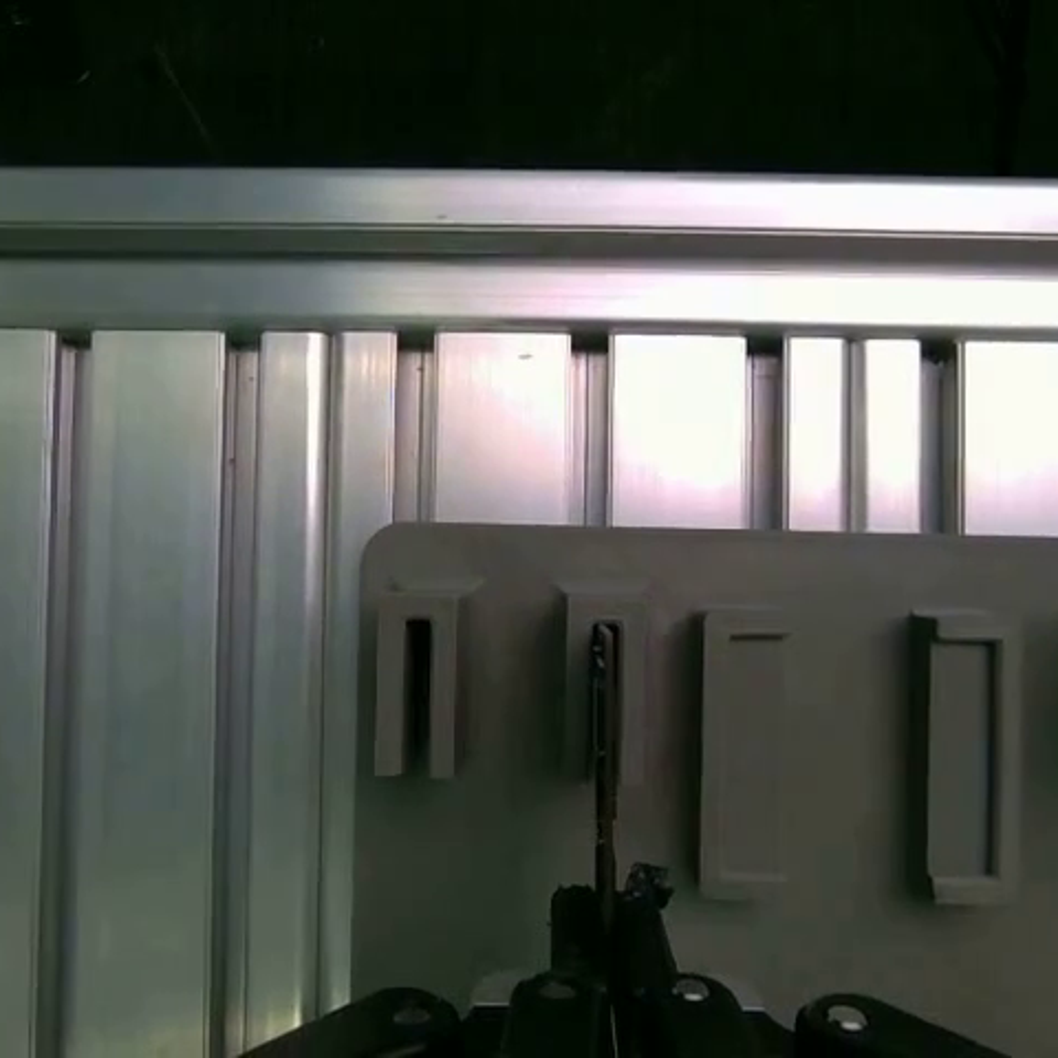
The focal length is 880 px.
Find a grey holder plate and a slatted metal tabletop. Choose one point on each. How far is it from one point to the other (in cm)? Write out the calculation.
Grey holder plate: at (494, 884), depth: about 18.9 cm
Slatted metal tabletop: at (120, 664), depth: about 19.6 cm
Offset in the image plane: about 9.7 cm
Depth offset = 19.6 - 18.9 = 0.7 cm
Distance = sqrt(offset in the image plane^2 + depth offset^2) = sqrt(9.7^2 + 0.7^2) = 9.7 cm
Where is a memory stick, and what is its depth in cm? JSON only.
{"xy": [602, 752], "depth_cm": 15.8}
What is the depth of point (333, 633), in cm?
19.6
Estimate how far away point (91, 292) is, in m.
0.20
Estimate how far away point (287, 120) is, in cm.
99.0
